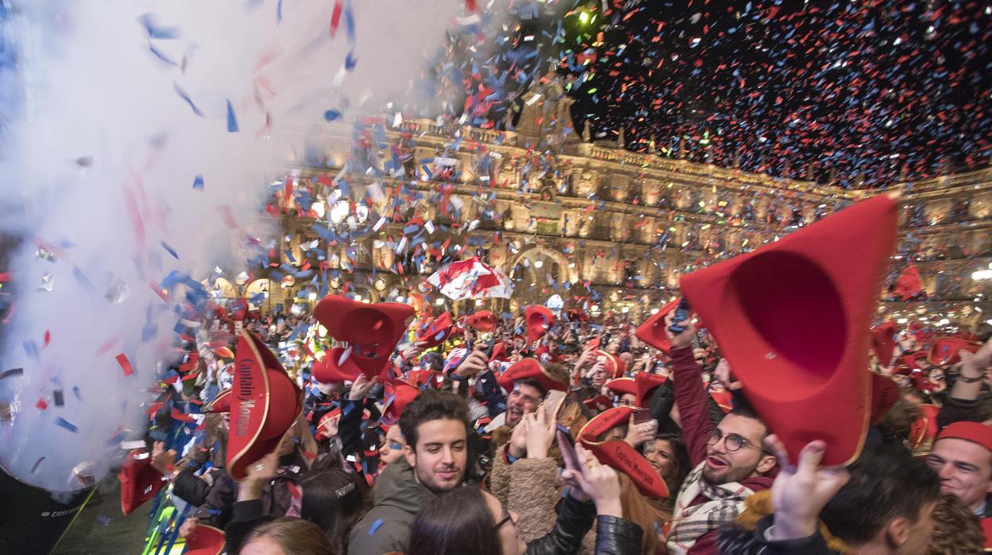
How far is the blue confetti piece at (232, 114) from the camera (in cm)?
287.9
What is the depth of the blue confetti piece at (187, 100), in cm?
274.4
